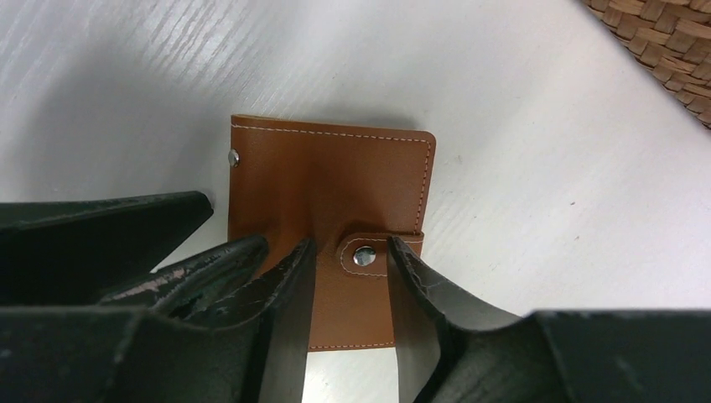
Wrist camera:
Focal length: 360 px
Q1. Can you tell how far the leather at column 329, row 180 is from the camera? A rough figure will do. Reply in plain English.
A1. 0.14 metres or so.

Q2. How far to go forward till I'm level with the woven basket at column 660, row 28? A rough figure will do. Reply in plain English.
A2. Around 0.05 metres forward.

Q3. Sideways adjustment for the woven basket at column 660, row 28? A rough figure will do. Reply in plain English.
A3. 0.12 metres right, approximately.

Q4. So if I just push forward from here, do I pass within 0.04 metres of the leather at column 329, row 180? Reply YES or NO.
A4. YES

